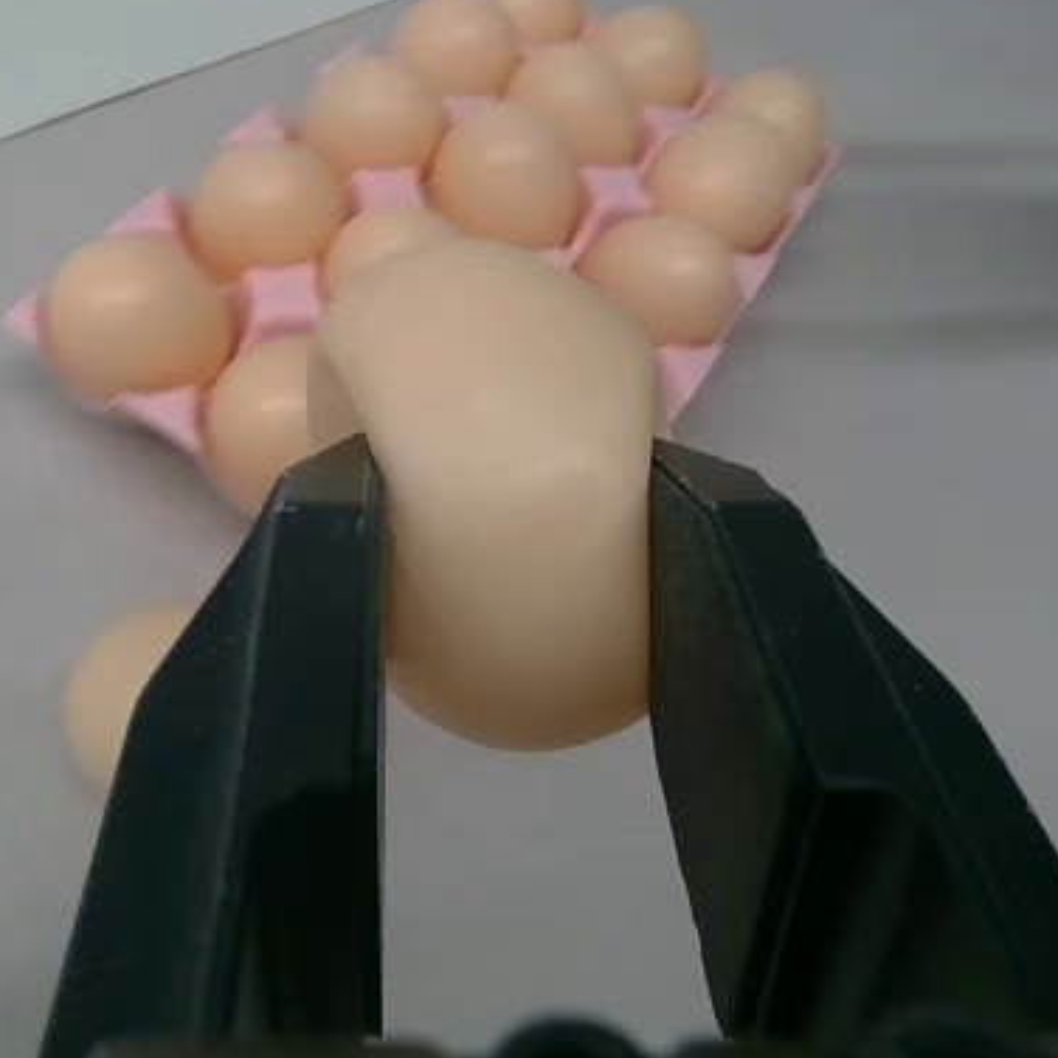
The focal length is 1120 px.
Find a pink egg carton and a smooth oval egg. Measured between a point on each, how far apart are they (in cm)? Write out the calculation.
Pink egg carton: at (279, 299), depth: about 24.7 cm
Smooth oval egg: at (662, 268), depth: about 26.0 cm
Offset in the image plane: about 8.9 cm
Depth offset = 26.0 - 24.7 = 1.3 cm
Distance = sqrt(offset in the image plane^2 + depth offset^2) = sqrt(8.9^2 + 1.3^2) = 9.0 cm
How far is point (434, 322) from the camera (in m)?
0.10
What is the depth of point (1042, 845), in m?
0.06
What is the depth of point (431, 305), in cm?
10.6
